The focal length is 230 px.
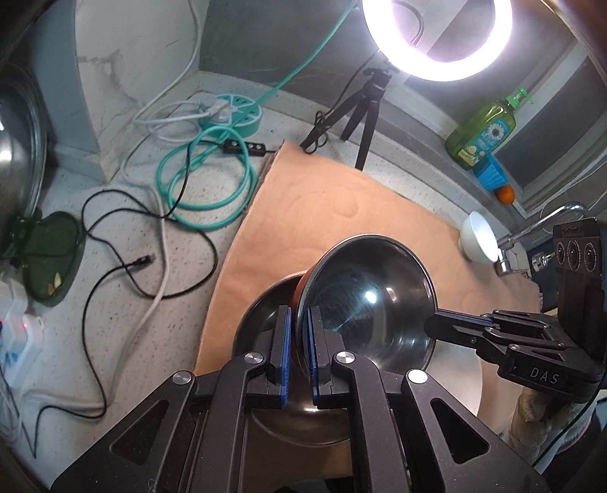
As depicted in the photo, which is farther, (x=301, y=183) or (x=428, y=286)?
(x=301, y=183)

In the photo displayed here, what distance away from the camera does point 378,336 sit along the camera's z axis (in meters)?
0.161

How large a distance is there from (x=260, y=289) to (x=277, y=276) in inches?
0.94

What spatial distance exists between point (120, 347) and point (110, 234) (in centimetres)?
14.4

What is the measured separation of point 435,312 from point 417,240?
22.9 cm

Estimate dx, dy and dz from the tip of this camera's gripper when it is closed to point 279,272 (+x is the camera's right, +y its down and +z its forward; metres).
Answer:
(-0.022, -0.012, 0.118)

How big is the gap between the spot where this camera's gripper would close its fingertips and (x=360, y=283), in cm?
5.8

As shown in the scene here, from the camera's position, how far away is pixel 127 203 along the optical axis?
0.821 feet

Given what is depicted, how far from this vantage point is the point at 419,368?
13.5cm

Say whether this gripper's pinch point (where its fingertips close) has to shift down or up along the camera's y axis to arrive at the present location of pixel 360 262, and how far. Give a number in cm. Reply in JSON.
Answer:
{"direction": "up", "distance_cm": 2.7}

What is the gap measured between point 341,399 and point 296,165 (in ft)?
1.010

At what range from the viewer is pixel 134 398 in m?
0.167

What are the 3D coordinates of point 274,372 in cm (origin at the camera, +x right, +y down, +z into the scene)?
(-0.9, 4.2, 7.3)

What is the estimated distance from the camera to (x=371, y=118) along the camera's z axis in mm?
296

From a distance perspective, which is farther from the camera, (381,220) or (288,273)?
(381,220)

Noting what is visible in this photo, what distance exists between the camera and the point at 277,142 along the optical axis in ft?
1.253

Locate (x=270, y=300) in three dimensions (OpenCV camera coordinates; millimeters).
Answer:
(-21, 35, 167)

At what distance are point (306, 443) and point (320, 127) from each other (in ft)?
1.256

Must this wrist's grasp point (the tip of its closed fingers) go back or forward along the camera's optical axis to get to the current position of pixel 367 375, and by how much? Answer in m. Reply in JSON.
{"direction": "back", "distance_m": 0.063}

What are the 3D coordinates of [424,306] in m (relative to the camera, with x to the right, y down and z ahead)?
(0.094, 0.041, 0.154)

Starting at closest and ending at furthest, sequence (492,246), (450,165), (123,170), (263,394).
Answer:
(263,394)
(123,170)
(492,246)
(450,165)

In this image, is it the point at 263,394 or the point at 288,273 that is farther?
the point at 288,273

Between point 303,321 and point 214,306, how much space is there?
0.126 m

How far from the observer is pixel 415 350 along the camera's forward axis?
146 millimetres

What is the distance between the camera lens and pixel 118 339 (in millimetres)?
188

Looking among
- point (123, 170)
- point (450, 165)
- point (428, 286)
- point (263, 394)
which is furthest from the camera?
point (450, 165)

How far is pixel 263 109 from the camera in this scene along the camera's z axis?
0.415 meters
